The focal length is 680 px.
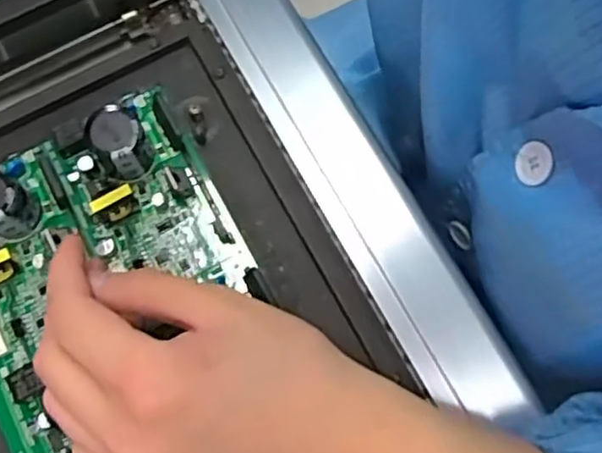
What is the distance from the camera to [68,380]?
23.9 centimetres

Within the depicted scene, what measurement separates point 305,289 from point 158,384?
5.90 inches

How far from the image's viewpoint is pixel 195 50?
38.3 cm

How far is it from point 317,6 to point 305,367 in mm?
1212

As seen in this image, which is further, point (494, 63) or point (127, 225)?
point (127, 225)

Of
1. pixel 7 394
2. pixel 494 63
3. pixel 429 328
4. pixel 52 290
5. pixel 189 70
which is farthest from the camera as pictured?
pixel 429 328

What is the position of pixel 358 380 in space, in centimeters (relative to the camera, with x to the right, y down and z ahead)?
(2.2, 5.8, 26.6)

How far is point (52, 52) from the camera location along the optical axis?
465mm

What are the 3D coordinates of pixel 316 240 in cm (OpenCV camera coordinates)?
(0.8, 0.7, 37.4)

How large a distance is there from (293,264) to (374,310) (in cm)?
4.9

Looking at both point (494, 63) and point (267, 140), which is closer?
point (494, 63)

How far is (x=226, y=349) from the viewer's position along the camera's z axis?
23.9 cm

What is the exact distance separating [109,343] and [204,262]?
0.133 meters

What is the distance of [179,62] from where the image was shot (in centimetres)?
38.8

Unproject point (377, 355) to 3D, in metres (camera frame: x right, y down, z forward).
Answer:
(0.038, 0.064, 0.351)

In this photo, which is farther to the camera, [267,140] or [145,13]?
[145,13]

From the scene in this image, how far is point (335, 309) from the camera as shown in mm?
361

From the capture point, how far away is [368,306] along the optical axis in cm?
36.5

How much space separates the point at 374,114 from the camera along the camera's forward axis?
51.2cm

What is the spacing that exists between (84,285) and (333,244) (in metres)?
0.160

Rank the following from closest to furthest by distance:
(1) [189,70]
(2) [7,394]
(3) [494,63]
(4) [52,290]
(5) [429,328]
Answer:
(4) [52,290] < (3) [494,63] < (2) [7,394] < (1) [189,70] < (5) [429,328]

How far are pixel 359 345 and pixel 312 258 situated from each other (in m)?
0.052

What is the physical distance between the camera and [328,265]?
37.1 cm
